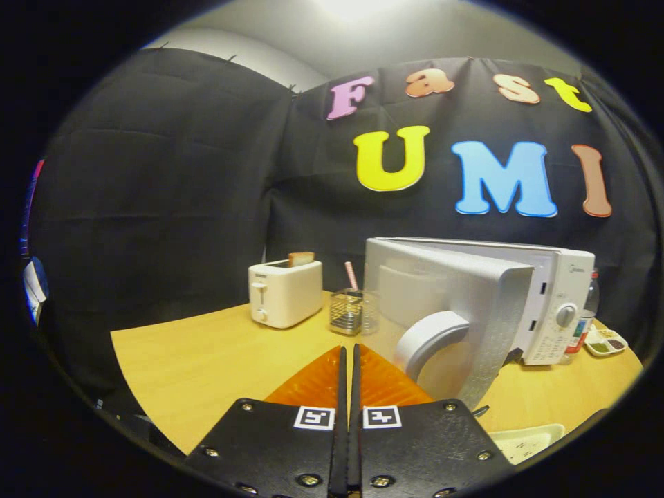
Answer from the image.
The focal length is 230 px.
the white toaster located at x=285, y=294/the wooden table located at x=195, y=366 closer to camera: The wooden table.
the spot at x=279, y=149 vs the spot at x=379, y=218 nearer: The spot at x=379, y=218.
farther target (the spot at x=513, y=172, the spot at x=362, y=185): The spot at x=362, y=185.
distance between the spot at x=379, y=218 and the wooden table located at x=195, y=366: 75.4cm.
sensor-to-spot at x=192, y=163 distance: 75.7cm.
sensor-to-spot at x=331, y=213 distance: 91.2cm.
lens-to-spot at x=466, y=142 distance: 60.0cm.
